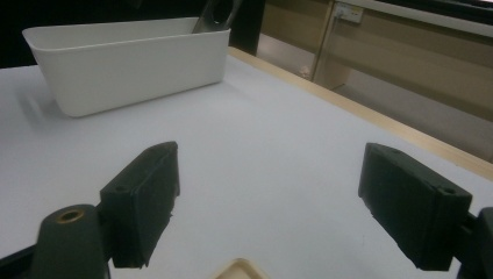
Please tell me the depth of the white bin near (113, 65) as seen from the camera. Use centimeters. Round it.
33 centimeters
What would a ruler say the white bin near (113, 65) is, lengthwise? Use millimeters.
255 millimeters
